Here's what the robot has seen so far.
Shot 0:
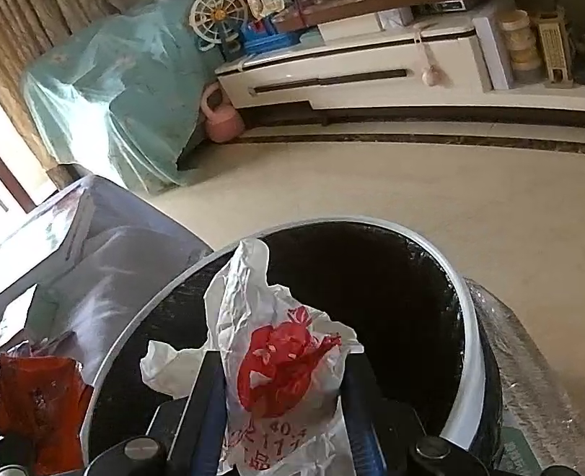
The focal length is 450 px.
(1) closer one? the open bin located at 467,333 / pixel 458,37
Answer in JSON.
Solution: {"result": "open bin located at 467,333"}
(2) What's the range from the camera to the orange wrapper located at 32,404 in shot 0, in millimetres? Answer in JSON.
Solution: {"result_mm": 147}
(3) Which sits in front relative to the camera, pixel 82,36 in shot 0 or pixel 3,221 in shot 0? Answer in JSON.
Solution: {"result": "pixel 82,36 in shot 0"}
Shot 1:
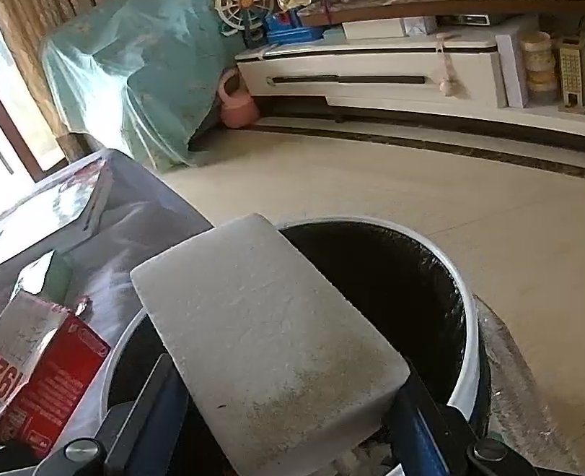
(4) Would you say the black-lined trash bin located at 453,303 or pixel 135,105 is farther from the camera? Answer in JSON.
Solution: {"result": "pixel 135,105"}
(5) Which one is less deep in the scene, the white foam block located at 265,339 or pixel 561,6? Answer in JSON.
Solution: {"result": "white foam block located at 265,339"}
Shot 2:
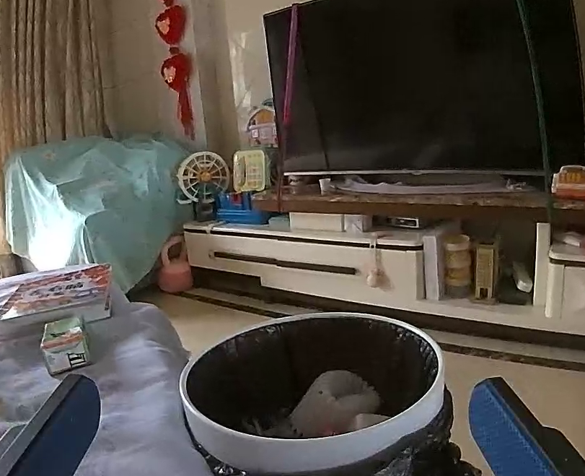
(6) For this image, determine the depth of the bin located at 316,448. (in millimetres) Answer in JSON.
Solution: {"result_mm": 231}
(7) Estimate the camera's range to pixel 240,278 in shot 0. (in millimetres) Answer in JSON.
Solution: {"result_mm": 128}
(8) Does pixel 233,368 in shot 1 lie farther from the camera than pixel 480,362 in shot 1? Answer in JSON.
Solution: {"result": false}
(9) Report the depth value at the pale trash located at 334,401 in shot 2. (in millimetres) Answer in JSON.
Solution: {"result_mm": 350}
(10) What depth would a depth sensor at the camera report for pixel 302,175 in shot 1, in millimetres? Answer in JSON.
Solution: {"result_mm": 1432}
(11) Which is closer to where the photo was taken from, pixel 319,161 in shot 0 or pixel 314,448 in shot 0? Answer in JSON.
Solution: {"result": "pixel 314,448 in shot 0"}
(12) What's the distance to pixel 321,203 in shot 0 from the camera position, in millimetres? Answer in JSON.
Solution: {"result_mm": 1230}
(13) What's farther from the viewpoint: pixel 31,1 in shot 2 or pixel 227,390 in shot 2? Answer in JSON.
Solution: {"result": "pixel 31,1 in shot 2"}
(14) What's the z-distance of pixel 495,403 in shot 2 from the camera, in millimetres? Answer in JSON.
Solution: {"result_mm": 94}
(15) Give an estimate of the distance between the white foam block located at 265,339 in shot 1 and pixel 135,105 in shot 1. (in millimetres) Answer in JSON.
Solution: {"result_mm": 1732}
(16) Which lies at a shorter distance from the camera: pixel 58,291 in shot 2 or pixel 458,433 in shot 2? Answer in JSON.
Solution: {"result": "pixel 58,291 in shot 2"}
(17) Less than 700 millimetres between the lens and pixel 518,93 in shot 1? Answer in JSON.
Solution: {"result": false}
